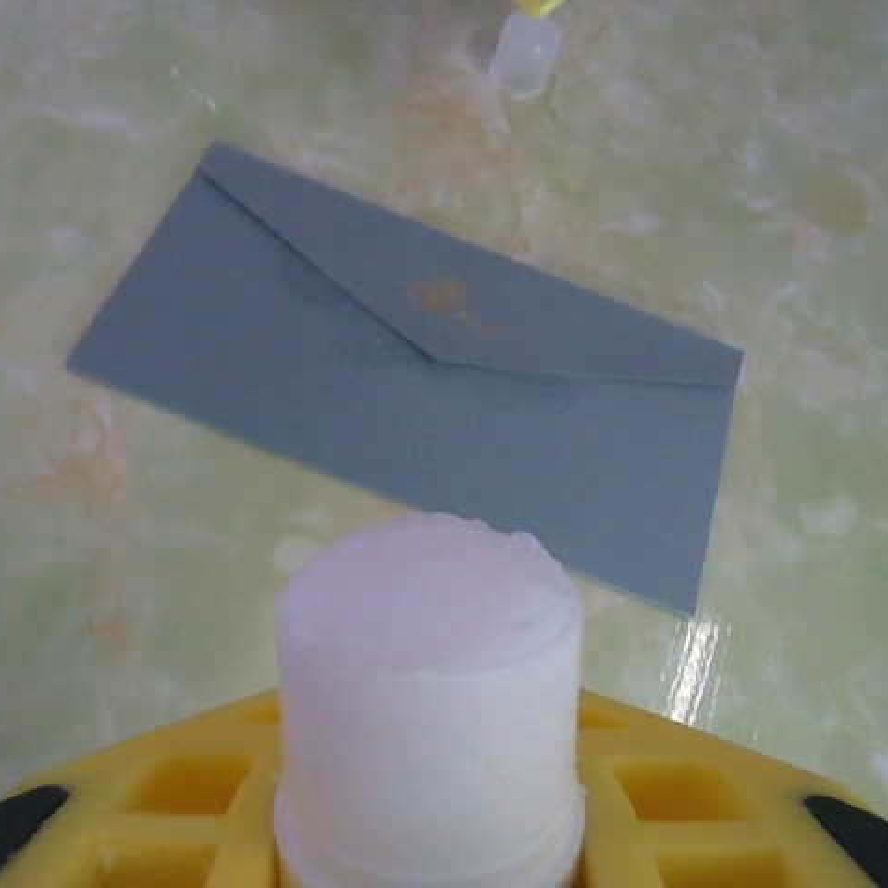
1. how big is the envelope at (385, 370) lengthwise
221 mm
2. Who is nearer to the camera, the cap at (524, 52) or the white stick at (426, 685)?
the white stick
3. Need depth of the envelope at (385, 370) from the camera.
252 mm
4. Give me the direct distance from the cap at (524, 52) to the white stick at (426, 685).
320 mm
